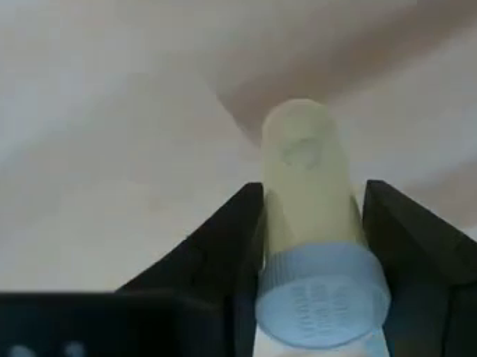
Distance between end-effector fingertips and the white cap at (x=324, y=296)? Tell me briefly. roughly 3.3 centimetres
